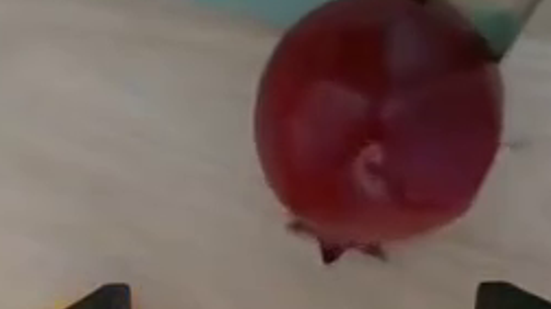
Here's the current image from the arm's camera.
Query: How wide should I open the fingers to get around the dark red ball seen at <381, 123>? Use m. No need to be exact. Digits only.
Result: 0.04
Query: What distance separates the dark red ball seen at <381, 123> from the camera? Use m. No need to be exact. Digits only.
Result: 0.12
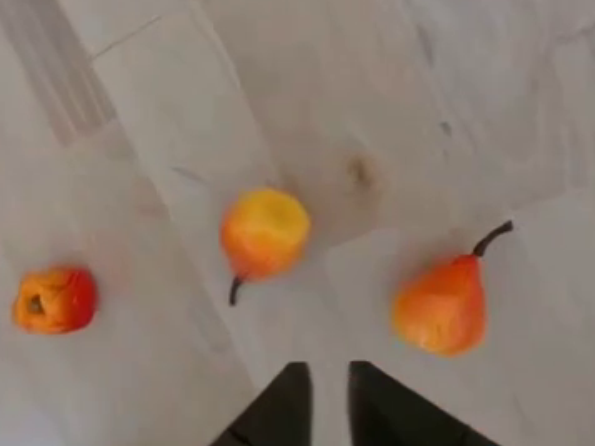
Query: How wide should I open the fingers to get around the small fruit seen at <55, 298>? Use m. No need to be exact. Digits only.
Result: 0.03
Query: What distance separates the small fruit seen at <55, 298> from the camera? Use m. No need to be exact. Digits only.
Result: 0.21
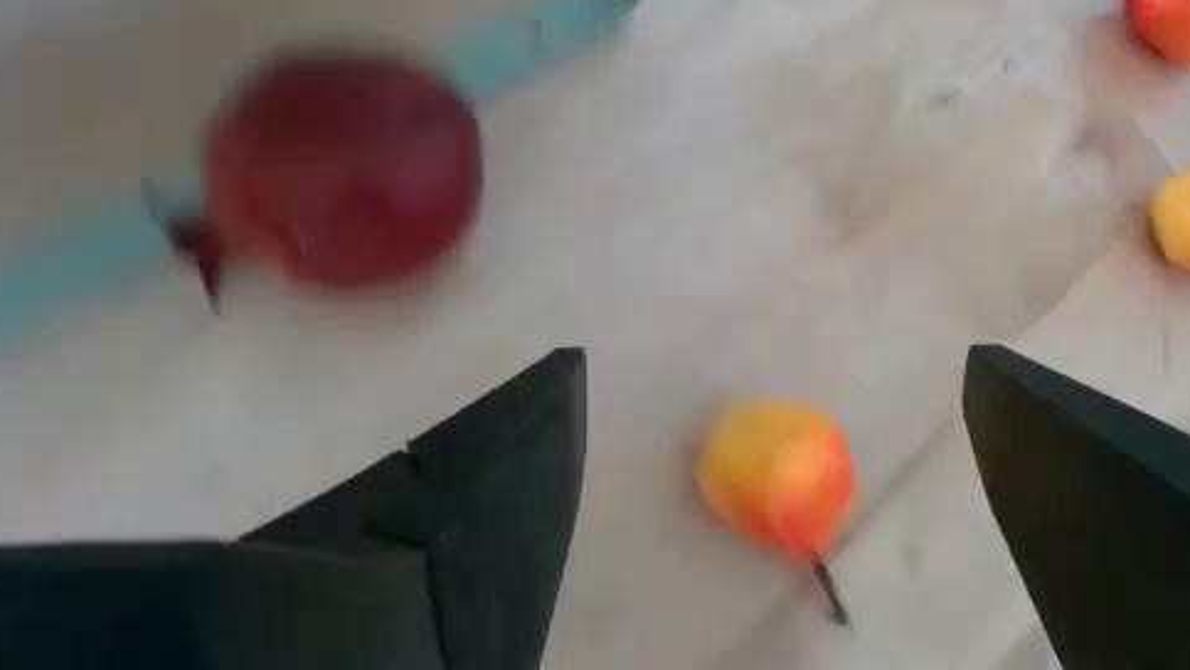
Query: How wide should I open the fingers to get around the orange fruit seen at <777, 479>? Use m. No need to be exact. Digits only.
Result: 0.03
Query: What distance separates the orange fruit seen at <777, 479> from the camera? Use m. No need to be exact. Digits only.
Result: 0.15
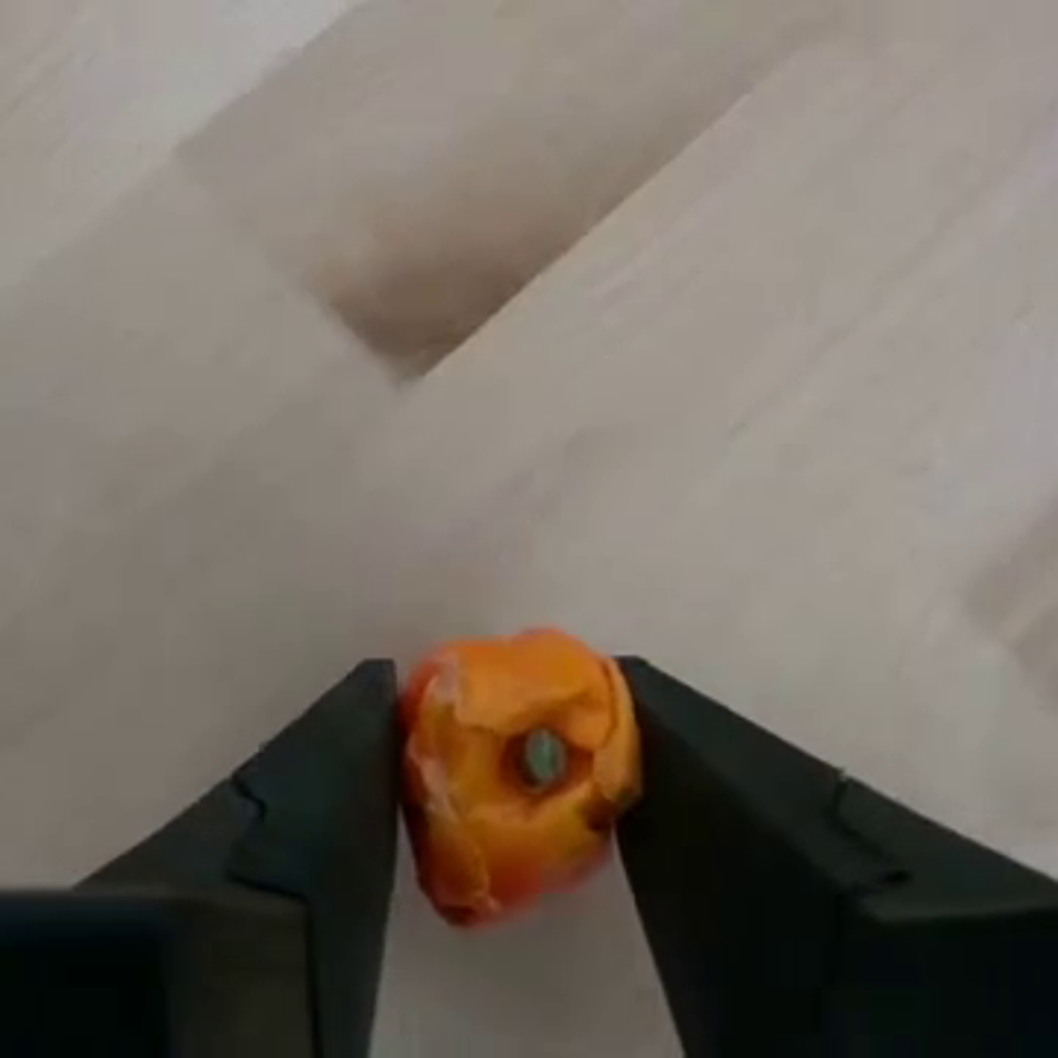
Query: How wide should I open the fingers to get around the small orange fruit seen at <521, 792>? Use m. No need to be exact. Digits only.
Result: 0.02
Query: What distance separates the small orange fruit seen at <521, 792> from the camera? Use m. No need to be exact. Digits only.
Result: 0.09
